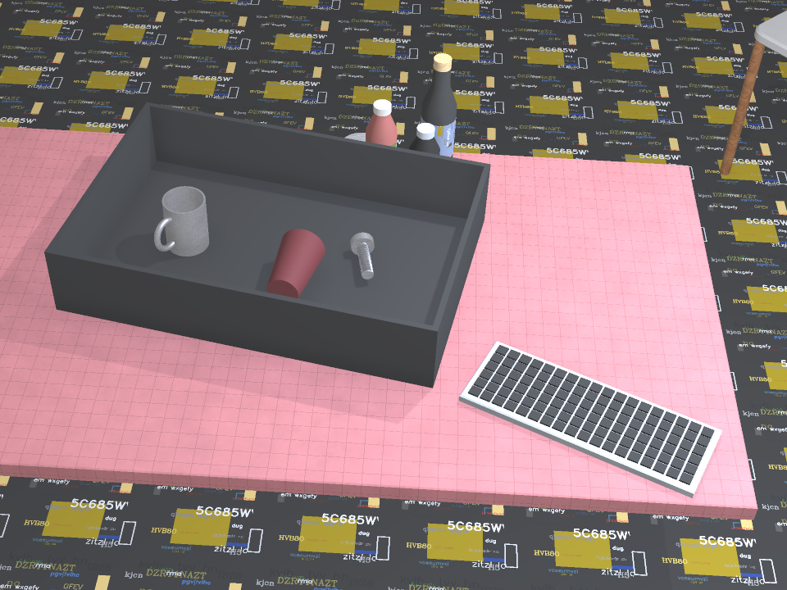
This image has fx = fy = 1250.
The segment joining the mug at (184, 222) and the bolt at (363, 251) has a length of 0.9 ft.
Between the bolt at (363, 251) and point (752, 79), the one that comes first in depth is the bolt at (363, 251).
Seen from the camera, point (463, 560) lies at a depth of 8.4 ft.
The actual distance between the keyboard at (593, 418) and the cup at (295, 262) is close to 1.7 ft.
